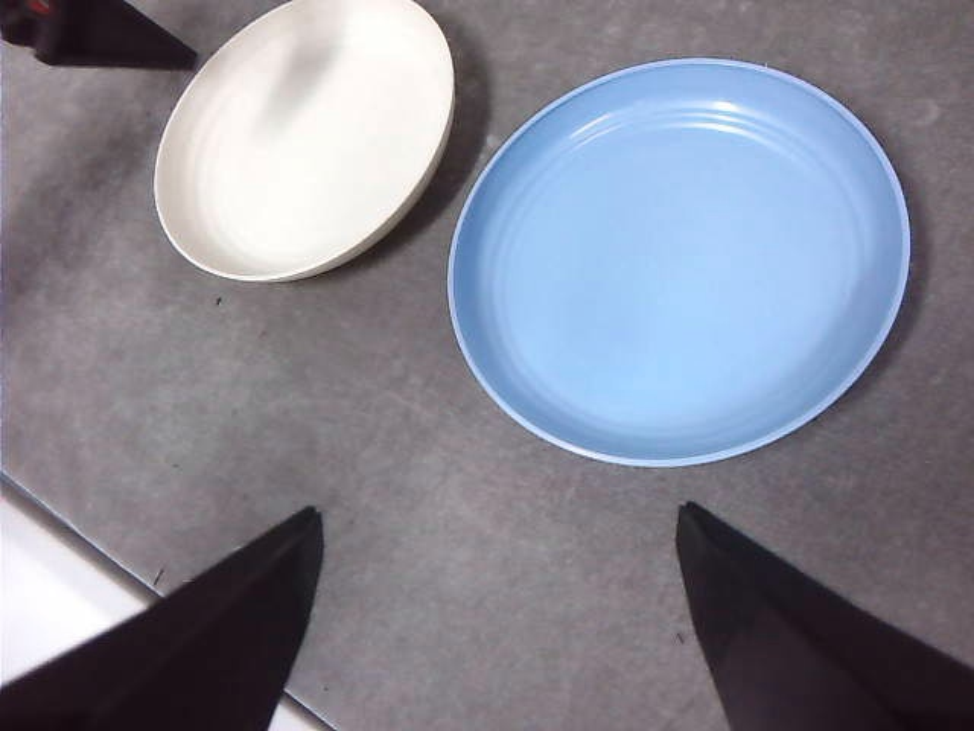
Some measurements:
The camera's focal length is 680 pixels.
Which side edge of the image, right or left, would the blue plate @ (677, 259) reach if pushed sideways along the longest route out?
left
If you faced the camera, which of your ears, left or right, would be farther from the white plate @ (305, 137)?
left
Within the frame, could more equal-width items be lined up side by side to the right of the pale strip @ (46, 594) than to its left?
yes
